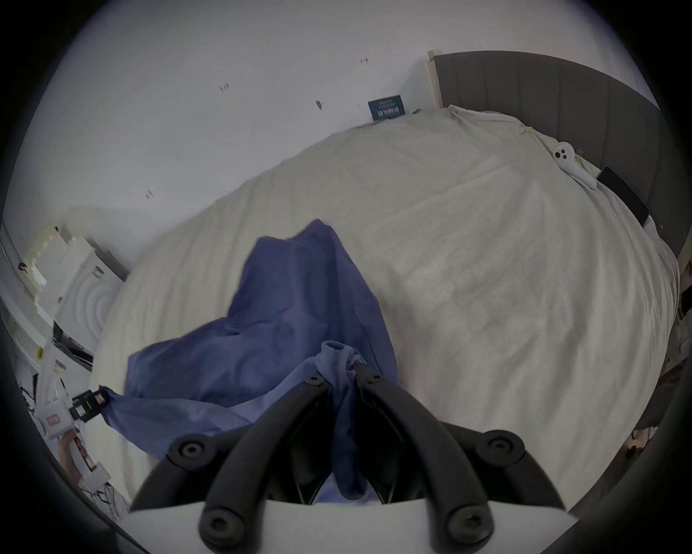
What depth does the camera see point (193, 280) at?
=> About 37.9 centimeters.
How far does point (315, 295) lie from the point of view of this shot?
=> About 22.3 centimeters.
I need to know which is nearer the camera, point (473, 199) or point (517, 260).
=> It's point (517, 260).
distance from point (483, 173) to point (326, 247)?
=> Approximately 32.5 centimeters.
